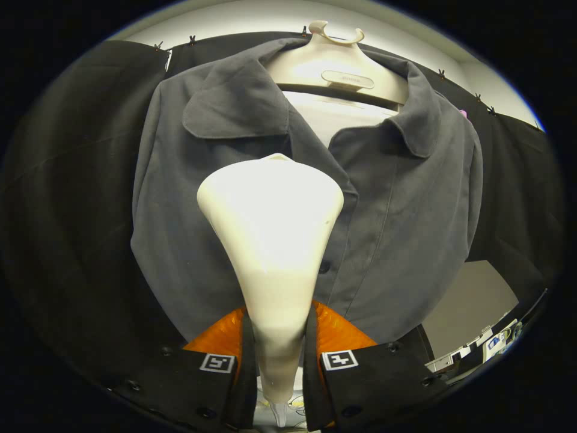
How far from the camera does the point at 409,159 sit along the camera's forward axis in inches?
6.44

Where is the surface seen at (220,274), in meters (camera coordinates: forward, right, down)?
(0.199, -0.074, 0.073)

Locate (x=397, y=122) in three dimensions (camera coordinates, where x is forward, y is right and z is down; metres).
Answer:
(0.126, 0.090, -0.089)

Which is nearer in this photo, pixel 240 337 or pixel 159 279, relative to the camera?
pixel 240 337

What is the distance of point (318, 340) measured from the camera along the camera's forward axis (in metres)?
0.081

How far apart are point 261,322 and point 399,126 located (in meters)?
0.193

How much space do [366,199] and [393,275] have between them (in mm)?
127

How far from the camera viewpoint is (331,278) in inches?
8.25

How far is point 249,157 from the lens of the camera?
155 millimetres

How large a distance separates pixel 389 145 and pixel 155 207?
24.3cm

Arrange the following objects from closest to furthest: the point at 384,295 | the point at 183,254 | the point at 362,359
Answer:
the point at 362,359, the point at 183,254, the point at 384,295

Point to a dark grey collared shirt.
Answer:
[406,234]

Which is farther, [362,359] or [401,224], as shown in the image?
[401,224]

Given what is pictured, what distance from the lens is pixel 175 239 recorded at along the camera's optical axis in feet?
0.599

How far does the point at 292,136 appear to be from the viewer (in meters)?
0.144

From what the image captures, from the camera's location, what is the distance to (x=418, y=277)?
0.725 feet

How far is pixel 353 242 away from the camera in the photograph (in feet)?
0.644

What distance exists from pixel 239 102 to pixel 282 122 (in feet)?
0.138

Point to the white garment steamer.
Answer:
[271, 240]

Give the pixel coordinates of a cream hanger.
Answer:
(337, 66)
